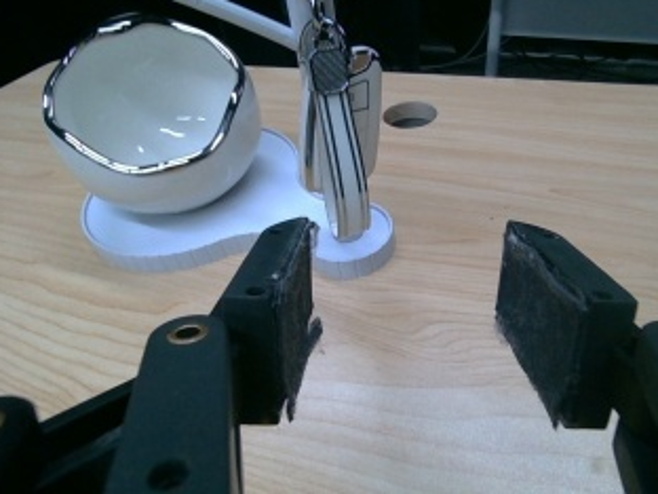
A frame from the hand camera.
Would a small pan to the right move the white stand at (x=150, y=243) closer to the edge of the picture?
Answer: yes
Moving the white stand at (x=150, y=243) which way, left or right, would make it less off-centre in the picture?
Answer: right
